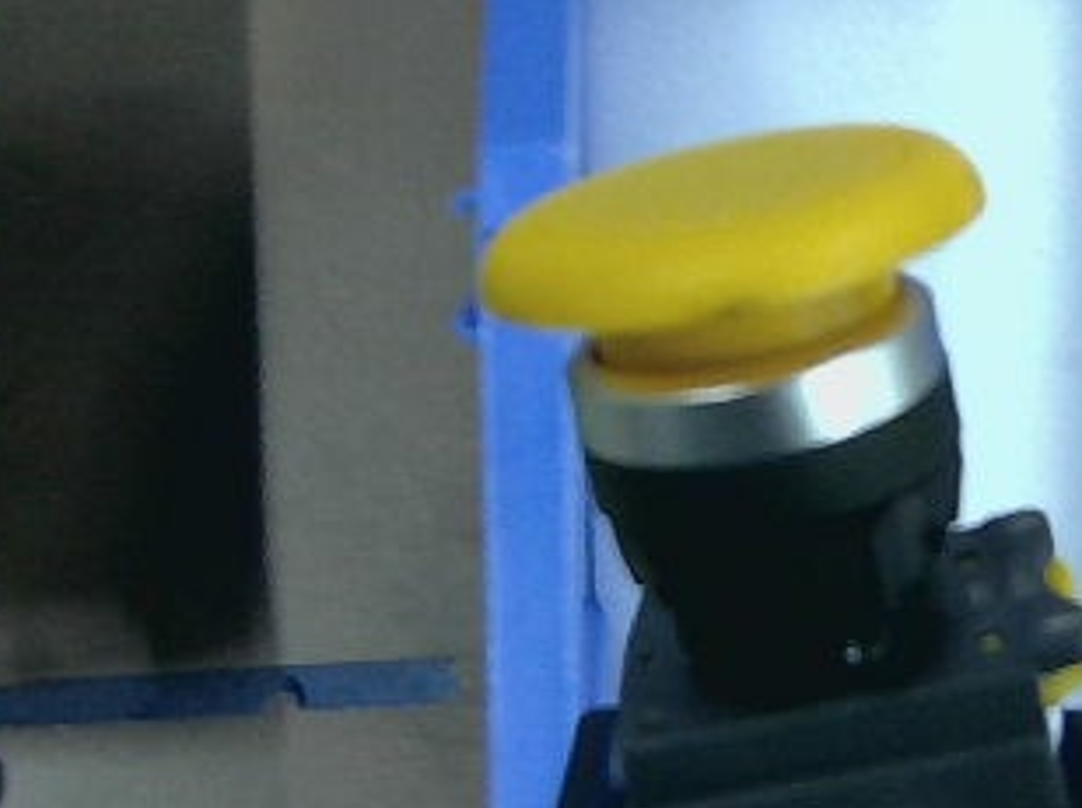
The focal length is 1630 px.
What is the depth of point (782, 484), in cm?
13.3
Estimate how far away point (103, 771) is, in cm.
34.4
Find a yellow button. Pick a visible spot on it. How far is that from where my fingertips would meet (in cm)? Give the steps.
Where the fingertips would meet: pixel (862, 806), depth: about 16.0 cm
Yellow button: pixel (740, 253), depth: about 13.3 cm
Ahead = object depth - fingertip depth = 13.3 - 16.0 = -2.7 cm
Right of the fingertips: about -1.2 cm
Down from the fingertips: about -5.5 cm
Straight-line distance = sqrt(ahead^2 + right^2 + down^2) = sqrt((-2.7)^2 + (-1.2)^2 + (-5.5)^2) = 6.2 cm
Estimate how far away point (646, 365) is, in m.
0.137
